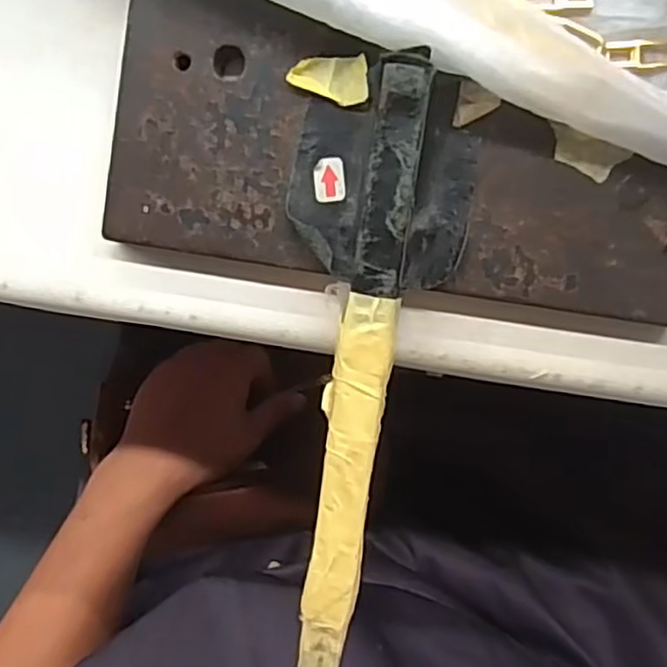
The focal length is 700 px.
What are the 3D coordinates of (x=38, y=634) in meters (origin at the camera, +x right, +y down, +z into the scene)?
(-0.153, 0.155, 0.375)

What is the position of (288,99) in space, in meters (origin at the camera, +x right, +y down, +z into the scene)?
(-0.014, -0.072, 0.210)

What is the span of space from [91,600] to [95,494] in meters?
0.056

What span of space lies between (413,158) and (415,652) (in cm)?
22.5

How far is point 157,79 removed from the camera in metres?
0.214

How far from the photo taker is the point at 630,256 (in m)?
0.203

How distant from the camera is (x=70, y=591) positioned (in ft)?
1.243

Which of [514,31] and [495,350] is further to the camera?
[495,350]

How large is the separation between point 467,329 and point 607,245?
49 mm

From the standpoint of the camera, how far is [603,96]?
0.596ft

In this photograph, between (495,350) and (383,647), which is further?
(383,647)

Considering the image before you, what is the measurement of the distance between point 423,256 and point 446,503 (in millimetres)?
332

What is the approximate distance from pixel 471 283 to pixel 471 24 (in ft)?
0.240

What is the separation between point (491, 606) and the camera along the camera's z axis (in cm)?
44.4

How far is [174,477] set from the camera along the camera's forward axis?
0.407 metres

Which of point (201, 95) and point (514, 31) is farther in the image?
point (201, 95)

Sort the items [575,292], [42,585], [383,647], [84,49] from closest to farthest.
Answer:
[575,292] → [84,49] → [383,647] → [42,585]

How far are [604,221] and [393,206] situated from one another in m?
0.066

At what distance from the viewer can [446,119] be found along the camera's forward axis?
0.204 m

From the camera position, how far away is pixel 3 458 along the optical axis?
187.2cm

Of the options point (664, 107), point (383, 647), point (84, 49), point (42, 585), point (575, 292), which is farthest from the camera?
point (42, 585)

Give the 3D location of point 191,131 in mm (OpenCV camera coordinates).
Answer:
(-44, -63, 214)

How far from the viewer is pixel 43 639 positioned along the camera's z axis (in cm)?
37.4
